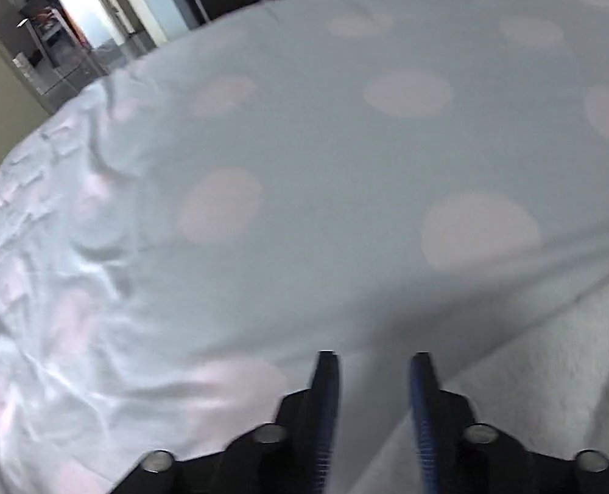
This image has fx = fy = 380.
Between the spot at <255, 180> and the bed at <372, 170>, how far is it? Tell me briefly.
roughly 3.6 in

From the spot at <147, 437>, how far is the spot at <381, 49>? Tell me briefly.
About 15.2 in apart.

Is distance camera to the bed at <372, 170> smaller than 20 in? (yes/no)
yes

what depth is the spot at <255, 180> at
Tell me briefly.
I'd estimate 11.3 in.

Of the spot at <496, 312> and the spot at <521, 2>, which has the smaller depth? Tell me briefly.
It looks like the spot at <496, 312> is nearer.

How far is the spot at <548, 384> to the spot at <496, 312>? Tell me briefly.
They're about 1.9 in apart.

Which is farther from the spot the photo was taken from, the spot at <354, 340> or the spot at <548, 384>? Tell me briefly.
It's the spot at <354, 340>.

